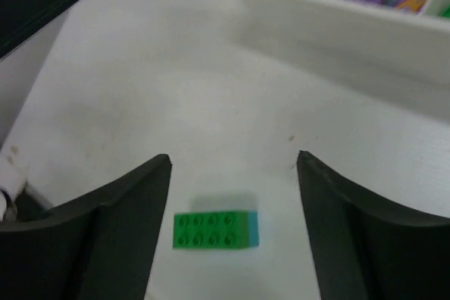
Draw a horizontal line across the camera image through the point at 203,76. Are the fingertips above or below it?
below
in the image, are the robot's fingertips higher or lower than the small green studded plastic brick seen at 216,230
higher
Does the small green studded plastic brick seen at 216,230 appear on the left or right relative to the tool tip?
left
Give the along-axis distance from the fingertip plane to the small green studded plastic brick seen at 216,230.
0.009 m
